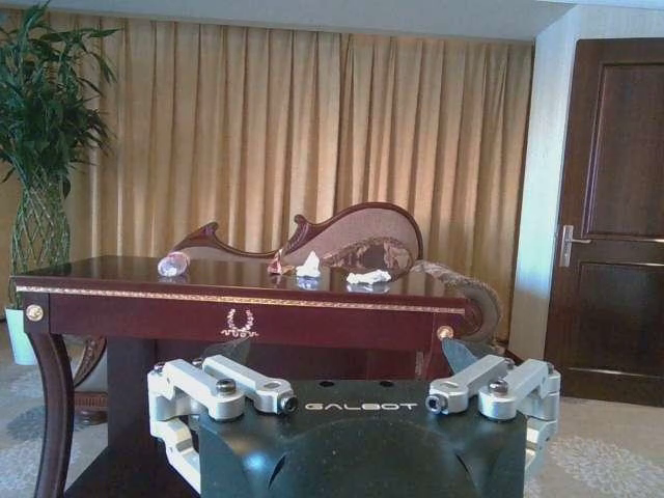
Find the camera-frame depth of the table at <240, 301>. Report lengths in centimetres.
Its depth is about 106 cm.
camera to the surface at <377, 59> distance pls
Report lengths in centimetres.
About 312 cm from the camera.
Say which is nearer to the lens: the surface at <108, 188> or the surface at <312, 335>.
Going with the surface at <312, 335>.
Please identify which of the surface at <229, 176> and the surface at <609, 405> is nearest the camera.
The surface at <609, 405> is nearer.
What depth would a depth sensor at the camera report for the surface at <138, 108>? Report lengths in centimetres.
That's 305 cm.
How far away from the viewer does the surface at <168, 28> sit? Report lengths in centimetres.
It's 302 cm away.
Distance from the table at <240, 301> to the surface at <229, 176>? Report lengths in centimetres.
224 cm
